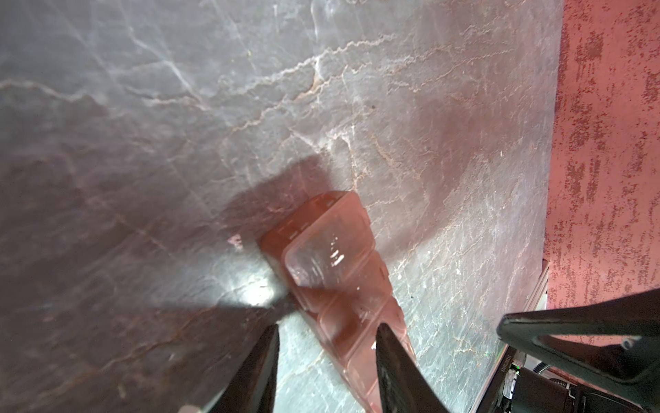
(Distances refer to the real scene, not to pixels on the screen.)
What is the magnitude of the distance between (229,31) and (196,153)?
40mm

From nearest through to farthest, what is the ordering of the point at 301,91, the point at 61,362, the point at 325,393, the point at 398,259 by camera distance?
the point at 61,362
the point at 301,91
the point at 325,393
the point at 398,259

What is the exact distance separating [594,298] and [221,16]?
75.7cm

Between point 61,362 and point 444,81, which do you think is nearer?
point 61,362

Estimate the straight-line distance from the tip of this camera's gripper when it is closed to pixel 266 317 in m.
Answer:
0.026

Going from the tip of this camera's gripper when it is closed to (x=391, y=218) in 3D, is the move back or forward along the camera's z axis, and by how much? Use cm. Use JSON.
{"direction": "forward", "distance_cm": 5.1}

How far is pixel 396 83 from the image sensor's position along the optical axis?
0.136 metres

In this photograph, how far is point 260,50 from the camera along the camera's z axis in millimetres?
85

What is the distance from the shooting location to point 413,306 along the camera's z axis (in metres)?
0.172

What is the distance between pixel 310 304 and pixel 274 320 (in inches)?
1.06

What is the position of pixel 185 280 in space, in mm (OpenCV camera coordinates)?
(-47, 24, 78)

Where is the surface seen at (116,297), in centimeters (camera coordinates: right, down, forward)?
(-6.1, 2.5, 6.7)

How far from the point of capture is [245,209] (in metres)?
0.088

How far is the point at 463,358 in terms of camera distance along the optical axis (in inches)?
9.73

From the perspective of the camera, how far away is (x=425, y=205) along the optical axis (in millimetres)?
168

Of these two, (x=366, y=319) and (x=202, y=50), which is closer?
(x=202, y=50)

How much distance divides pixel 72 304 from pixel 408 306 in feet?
0.562

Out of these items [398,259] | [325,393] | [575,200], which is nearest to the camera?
[325,393]

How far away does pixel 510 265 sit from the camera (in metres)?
0.328

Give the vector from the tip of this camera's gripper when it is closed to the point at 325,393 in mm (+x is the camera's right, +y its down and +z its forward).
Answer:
(-1, 42, 28)

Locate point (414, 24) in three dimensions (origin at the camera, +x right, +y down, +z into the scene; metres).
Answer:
(0.053, -0.102, 0.141)

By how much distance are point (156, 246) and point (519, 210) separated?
421mm

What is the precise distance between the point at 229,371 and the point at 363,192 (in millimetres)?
95

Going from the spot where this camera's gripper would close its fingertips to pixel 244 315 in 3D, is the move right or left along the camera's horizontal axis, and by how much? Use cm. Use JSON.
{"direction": "left", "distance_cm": 3.2}

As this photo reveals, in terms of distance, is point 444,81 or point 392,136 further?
point 444,81

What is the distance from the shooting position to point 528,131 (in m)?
0.319

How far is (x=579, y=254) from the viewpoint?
0.482 meters
